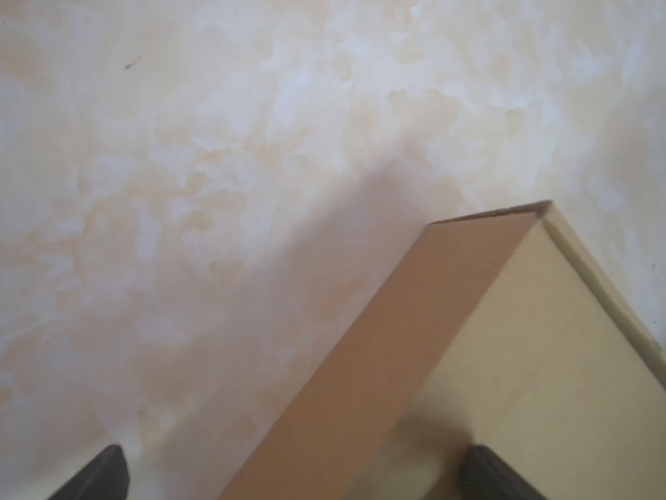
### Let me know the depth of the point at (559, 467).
109 mm

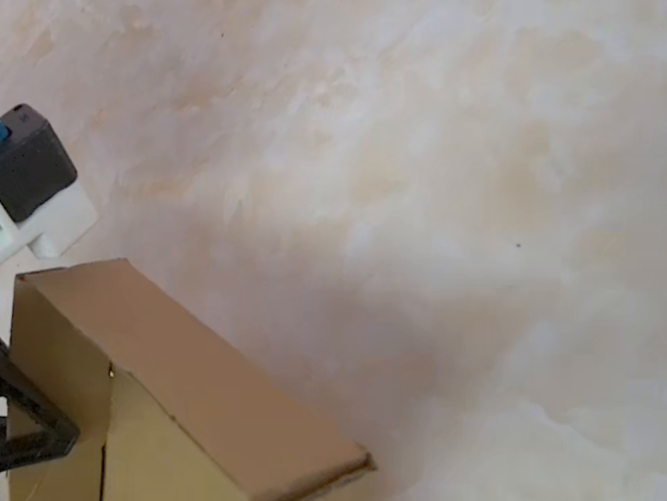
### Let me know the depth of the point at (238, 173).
356 mm

